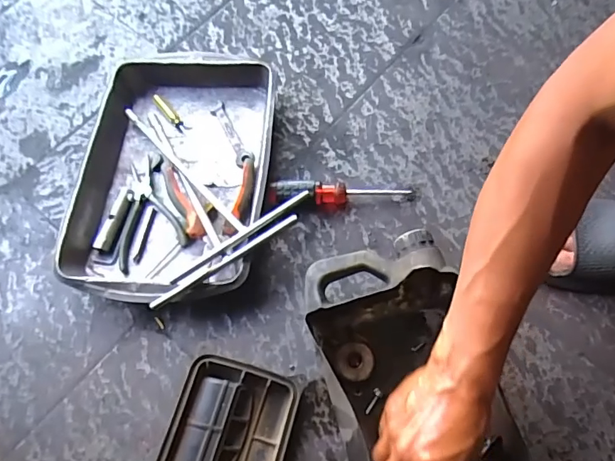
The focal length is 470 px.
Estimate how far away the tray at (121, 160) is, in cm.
64.2
